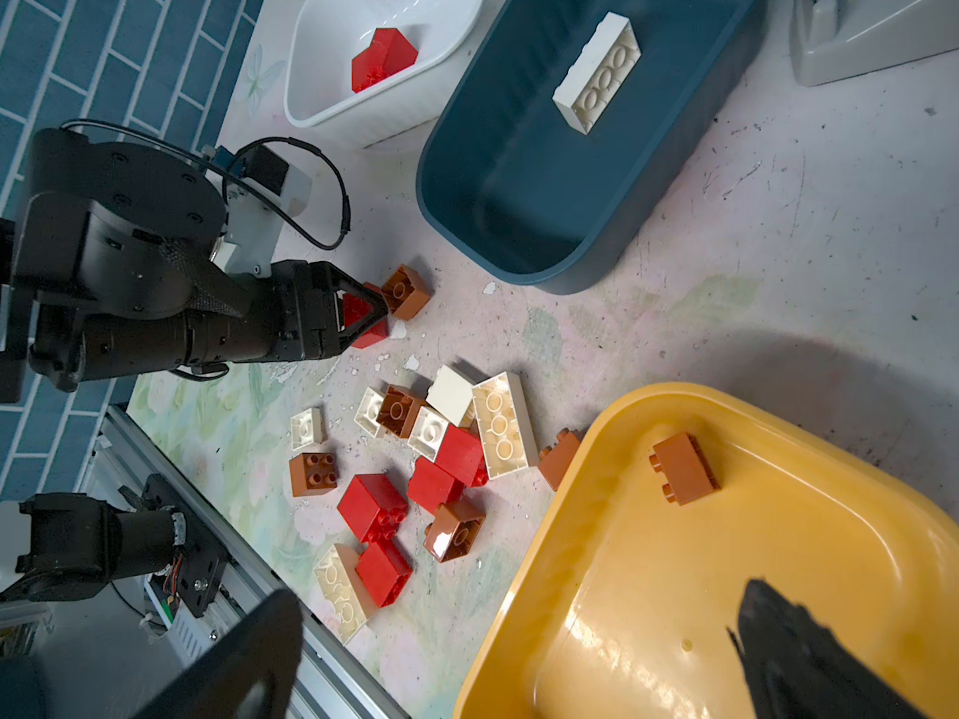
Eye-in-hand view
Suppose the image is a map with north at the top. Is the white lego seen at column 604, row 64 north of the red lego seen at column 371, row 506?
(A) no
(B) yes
B
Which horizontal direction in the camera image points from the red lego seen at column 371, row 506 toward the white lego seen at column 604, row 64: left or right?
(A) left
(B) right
B
